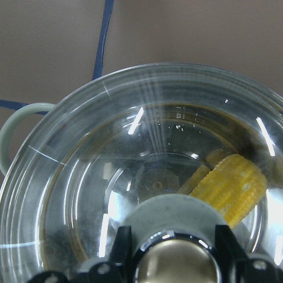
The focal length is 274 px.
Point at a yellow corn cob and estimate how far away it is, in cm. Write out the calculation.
Pixel: (231, 186)
Edge pixels: (211, 170), (254, 206)
Size in the image = √((254 - 211)² + (206 - 170)²) = 56 px
True size ≈ 4.9 cm
Distance = focal length · true size / size in the image = 274 · 4.9 / 56 = 24.0 cm
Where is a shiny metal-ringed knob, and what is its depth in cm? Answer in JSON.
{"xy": [175, 269], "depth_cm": 13.0}
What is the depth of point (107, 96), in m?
0.202
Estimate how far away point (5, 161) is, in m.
0.207
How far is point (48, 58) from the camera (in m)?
0.329
